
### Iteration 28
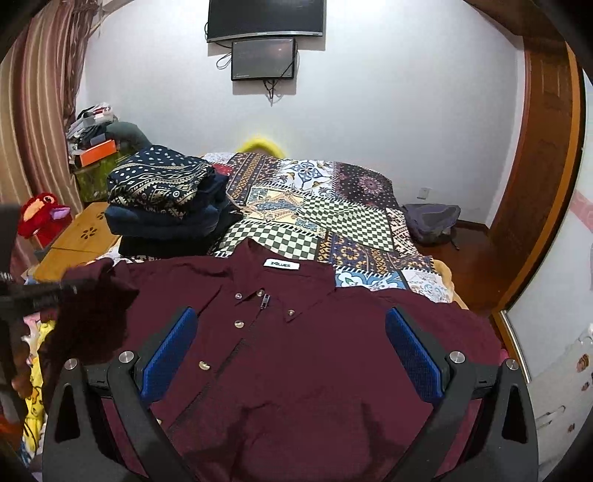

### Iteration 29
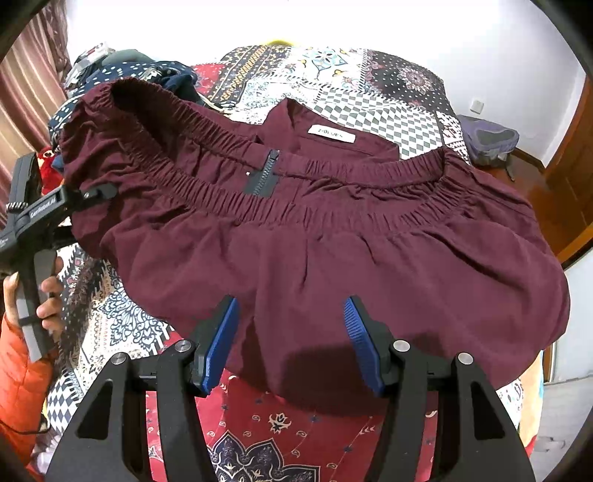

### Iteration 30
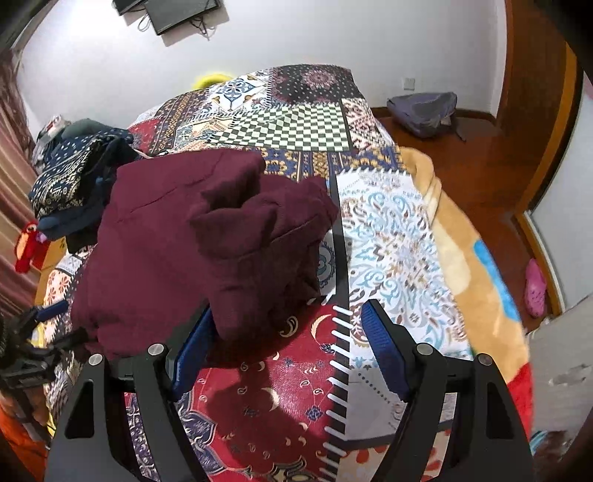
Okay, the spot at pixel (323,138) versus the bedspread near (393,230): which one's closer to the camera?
The bedspread near (393,230).
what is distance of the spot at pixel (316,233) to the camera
135 millimeters.
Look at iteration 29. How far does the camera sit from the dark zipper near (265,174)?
229 millimeters.
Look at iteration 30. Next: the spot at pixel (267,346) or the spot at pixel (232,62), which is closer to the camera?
The spot at pixel (267,346).
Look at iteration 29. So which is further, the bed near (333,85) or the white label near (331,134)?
The bed.
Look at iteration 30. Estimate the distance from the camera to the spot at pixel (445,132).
1073 millimeters.
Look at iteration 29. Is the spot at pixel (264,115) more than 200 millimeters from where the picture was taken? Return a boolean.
True
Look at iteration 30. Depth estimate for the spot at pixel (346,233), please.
191 millimeters.
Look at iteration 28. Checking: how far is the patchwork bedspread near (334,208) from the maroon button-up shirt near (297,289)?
373 millimeters.
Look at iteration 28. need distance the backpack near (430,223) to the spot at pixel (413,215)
131 millimeters.
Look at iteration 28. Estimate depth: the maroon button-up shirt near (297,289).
372 millimeters.
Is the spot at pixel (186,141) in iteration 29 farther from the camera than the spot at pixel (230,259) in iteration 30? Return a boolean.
True
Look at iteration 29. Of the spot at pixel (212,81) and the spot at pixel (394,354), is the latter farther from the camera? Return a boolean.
False
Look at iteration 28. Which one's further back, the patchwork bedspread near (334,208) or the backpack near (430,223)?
The backpack.
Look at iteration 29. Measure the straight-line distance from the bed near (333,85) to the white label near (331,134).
265 millimeters.
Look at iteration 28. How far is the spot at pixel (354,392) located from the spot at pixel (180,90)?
1826 millimeters.
